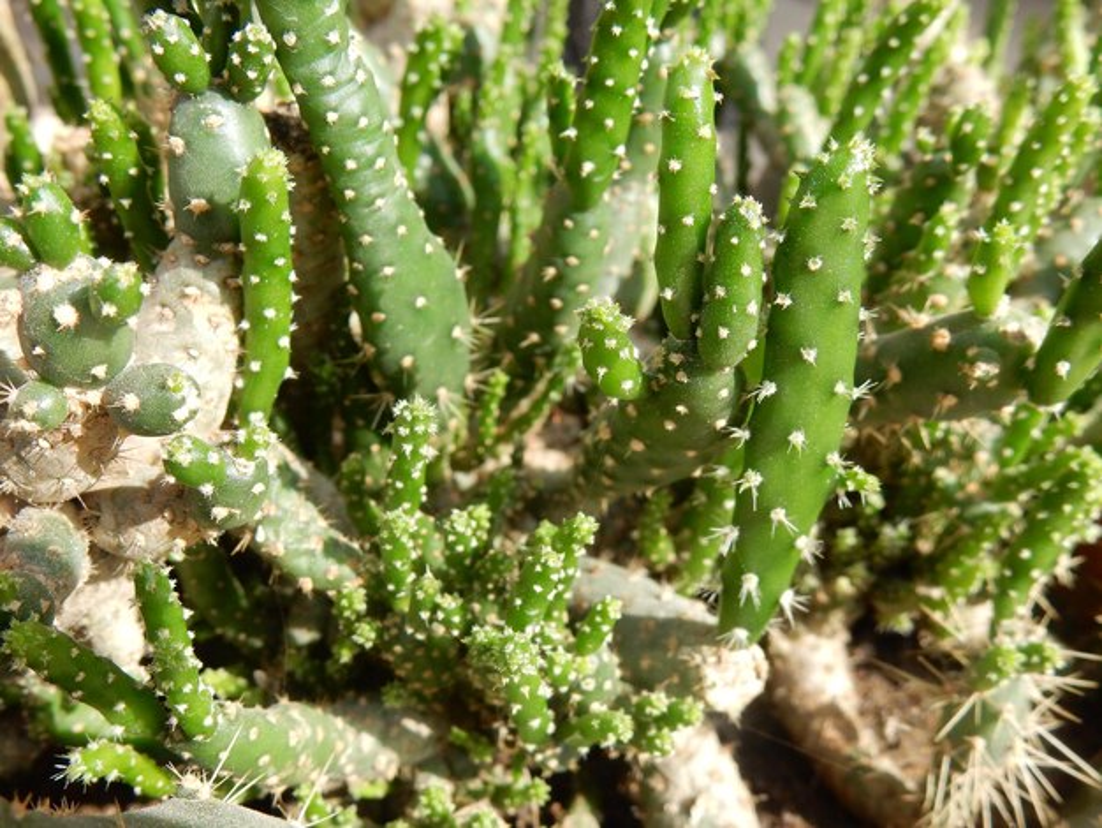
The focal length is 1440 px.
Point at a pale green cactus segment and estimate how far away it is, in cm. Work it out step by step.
Pixel: (801, 391)
Edges: (749, 642), (851, 141)
Size in the image = sqrt((851 - 749)^2 + (642 - 141)^2) = 511 px
Actual size ≈ 8.5 cm
Depth = focal length * actual size / size in the image = 1440 * 8.5 / 511 = 24.0 cm
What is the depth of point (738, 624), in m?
0.265
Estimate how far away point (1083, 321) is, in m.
0.241
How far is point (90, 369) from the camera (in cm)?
22.2
